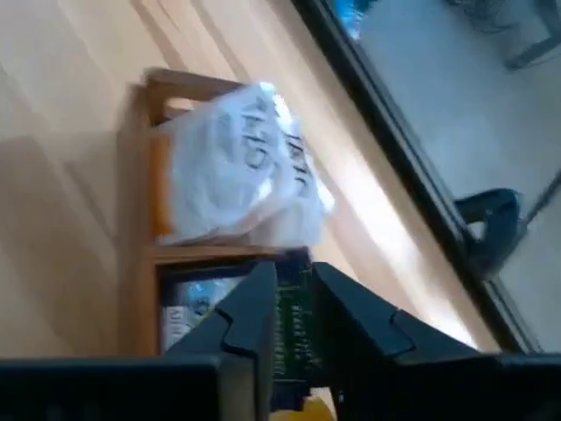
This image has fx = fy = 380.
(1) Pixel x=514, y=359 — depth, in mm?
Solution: It's about 37 millimetres away.
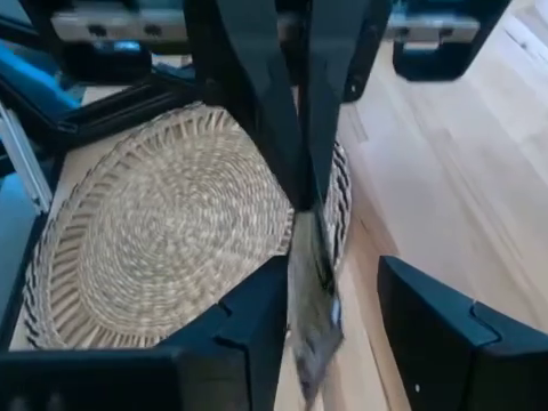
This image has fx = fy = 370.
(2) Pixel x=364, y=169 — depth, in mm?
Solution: It's about 367 millimetres away.
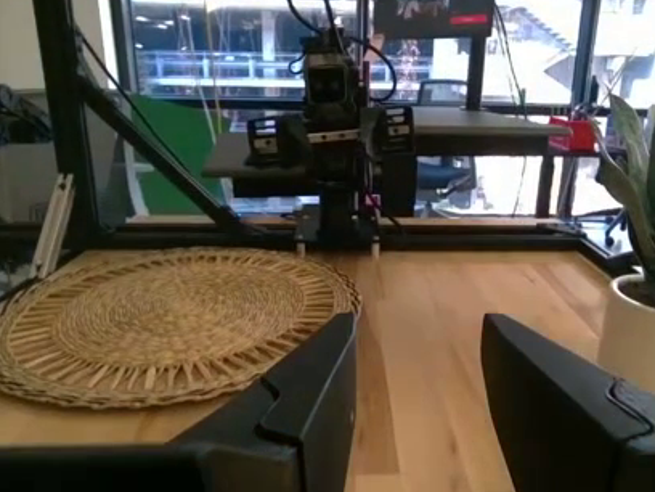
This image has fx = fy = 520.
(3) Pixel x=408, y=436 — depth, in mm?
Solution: It's about 377 millimetres away.
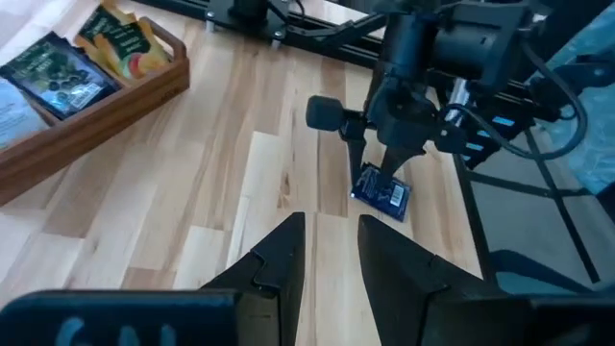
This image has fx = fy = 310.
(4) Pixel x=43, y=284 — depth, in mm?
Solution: It's about 262 millimetres away.
